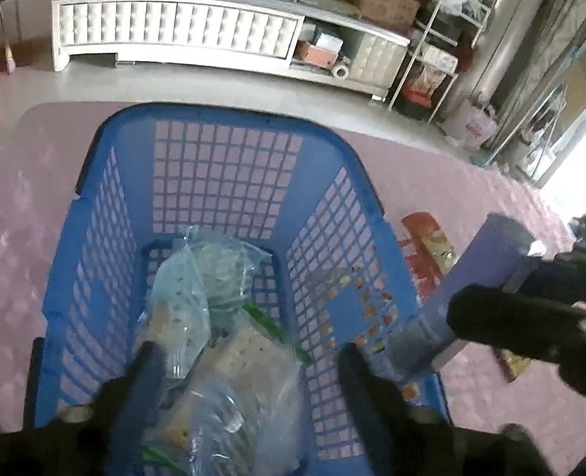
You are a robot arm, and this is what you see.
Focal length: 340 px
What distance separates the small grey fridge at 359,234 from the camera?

The camera can't see the small grey fridge from here.

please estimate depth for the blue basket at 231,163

25.5 centimetres

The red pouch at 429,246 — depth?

38.5 centimetres

